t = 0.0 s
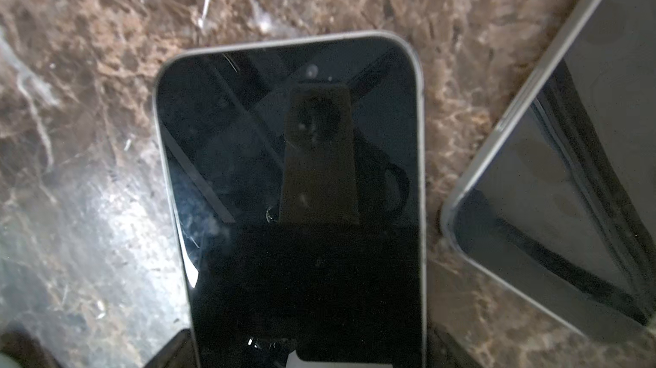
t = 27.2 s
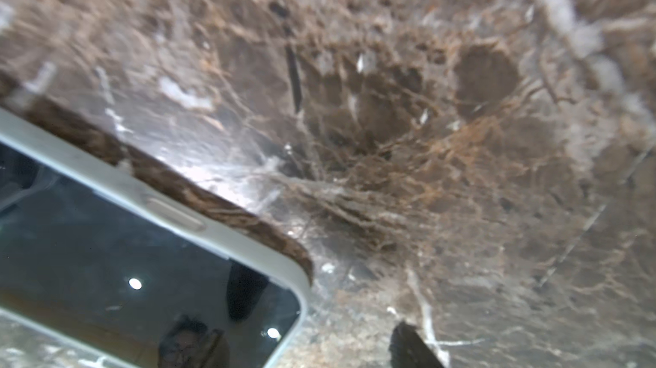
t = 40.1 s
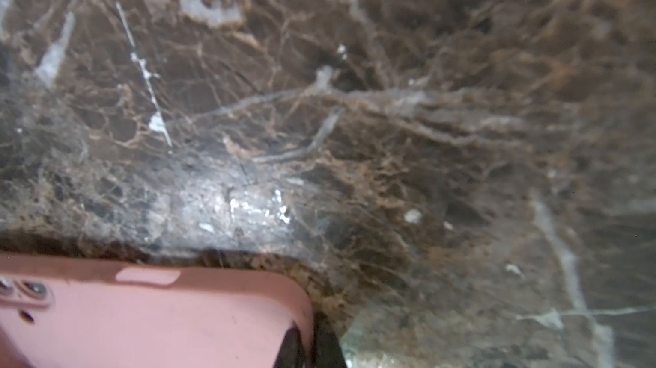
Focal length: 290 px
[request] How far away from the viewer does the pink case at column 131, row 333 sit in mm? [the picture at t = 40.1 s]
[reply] 113
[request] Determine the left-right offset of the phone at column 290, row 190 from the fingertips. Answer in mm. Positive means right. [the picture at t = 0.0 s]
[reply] -5
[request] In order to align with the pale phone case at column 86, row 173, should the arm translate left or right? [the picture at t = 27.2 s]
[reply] left
